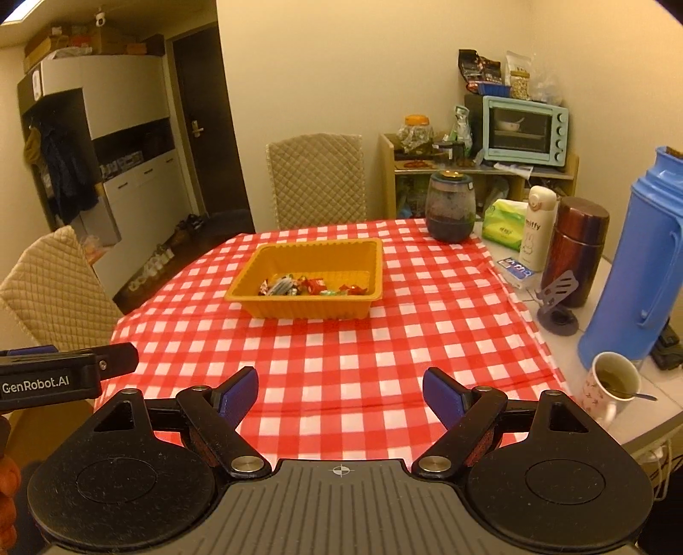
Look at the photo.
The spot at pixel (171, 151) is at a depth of 2679 mm.
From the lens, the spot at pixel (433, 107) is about 1348 mm away.
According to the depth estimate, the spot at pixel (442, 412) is 108 mm from the camera.
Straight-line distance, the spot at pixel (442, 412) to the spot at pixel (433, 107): 1634 mm.
